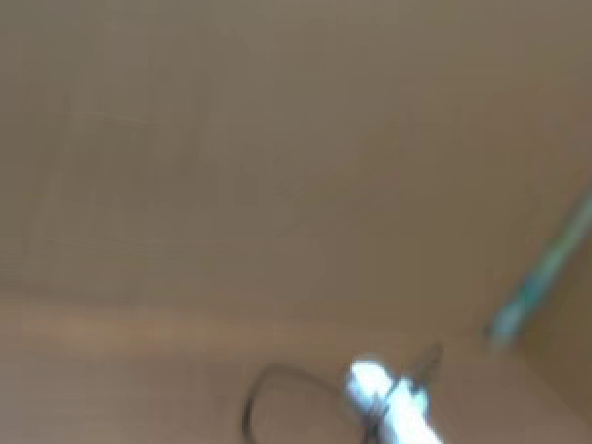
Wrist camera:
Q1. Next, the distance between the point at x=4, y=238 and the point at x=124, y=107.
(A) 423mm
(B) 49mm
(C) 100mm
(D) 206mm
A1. (D)

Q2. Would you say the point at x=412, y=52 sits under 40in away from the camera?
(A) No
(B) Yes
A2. (B)

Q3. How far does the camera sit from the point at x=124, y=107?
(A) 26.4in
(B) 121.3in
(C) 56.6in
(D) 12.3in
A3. (A)

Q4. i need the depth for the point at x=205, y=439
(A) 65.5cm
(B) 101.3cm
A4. (A)

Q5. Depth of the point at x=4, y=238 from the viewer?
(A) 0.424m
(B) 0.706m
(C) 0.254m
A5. (B)

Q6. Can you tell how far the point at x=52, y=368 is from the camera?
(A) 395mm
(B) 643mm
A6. (B)

